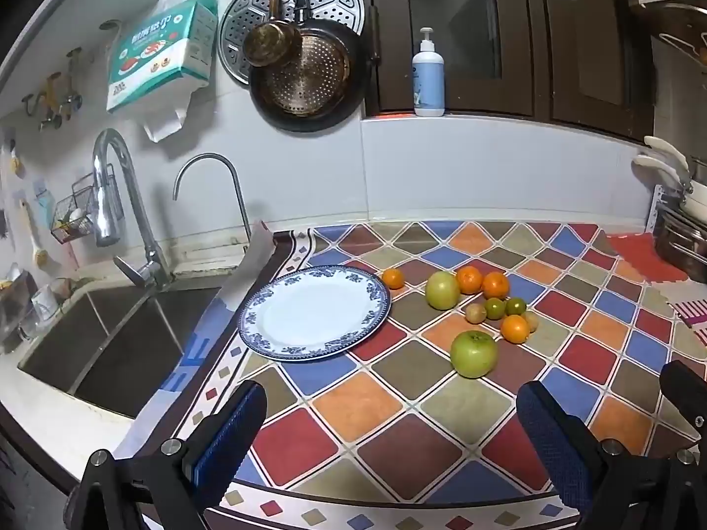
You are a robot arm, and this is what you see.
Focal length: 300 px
Prompt: The pump bottle seen at (428, 75) and the yellow-green apple seen at (443, 290): distance, in cm? Roughly is fine. Return JSON.
Response: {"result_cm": 40}

Prompt: The green apple seen at (474, 354) and the blue-rimmed white plate seen at (316, 312): distance, in cm? Roughly is fine. Return JSON.
Response: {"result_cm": 23}

Prompt: If you measured from the camera, would the yellow-green apple seen at (443, 290) or the green apple seen at (474, 354) be closer? Return JSON.
Response: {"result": "green apple"}

Prompt: Estimate the distance between the camera and the blue-rimmed white plate. [cm] Roughly is fine. Return JSON.
Response: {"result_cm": 42}

Prompt: The yellow-green apple seen at (443, 290): how wide, in cm? Roughly is fine. Return JSON.
Response: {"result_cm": 5}

Prompt: Tell me the width of the green apple seen at (474, 354) in the real world. [cm] Roughly is fine. Return JSON.
Response: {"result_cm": 5}

